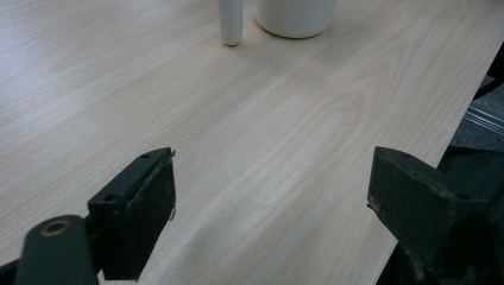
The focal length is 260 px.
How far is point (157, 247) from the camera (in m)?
0.119
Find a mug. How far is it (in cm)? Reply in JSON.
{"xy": [296, 19], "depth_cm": 20.1}
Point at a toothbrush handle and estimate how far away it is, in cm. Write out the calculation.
Pixel: (233, 26)
Edge pixels: (220, 23), (241, 23)
Apparent span = 241 - 220 = 21 px
True span ≈ 1.6 cm
Depth = focal length * true span / apparent span = 260 * 1.6 / 21 = 19.8 cm
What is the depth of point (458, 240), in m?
0.061
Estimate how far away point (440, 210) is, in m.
0.064
